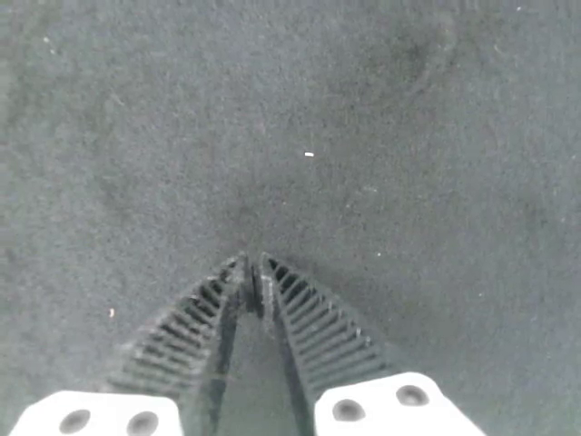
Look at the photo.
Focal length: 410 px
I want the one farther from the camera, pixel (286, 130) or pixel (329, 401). For pixel (286, 130) versus pixel (329, 401), the deeper object is pixel (286, 130).
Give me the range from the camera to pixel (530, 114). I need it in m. The camera is separated from pixel (530, 114) by 0.145 m.
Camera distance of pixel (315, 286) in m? The distance between the lens and pixel (315, 286) is 0.107 m.
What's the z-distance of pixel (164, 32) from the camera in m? The image puts pixel (164, 32) at a depth of 0.121 m.
